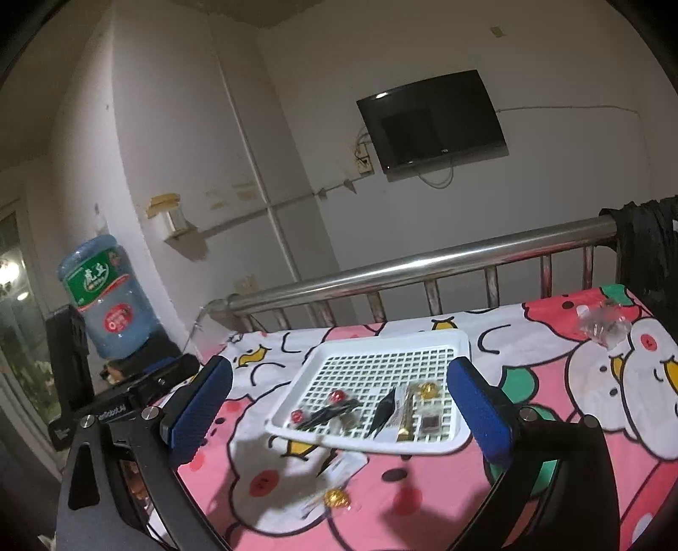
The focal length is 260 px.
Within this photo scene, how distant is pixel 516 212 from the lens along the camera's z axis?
124.4 centimetres

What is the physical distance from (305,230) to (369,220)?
1.378 feet

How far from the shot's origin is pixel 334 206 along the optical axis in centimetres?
164.9

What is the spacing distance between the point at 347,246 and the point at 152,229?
4.172 feet

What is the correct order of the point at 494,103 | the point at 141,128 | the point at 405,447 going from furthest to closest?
the point at 494,103 → the point at 141,128 → the point at 405,447

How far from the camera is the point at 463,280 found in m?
1.486

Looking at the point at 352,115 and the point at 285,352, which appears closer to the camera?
the point at 285,352

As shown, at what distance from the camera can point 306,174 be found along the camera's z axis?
1.604 metres

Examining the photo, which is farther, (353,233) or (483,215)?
(353,233)

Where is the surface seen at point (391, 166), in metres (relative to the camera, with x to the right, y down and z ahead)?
(0.310, -0.660, 1.352)

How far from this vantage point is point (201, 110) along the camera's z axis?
0.827 m

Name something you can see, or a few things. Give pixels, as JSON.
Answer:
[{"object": "blue water jug", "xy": [104, 297]}]

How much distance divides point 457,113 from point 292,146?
102.4cm

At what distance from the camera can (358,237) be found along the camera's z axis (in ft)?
5.543

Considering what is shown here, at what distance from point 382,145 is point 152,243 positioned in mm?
1243

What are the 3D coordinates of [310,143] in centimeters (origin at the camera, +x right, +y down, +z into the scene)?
(-16.5, -89.8, 149.9)

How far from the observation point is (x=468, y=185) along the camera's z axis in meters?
1.307

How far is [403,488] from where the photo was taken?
0.238 m
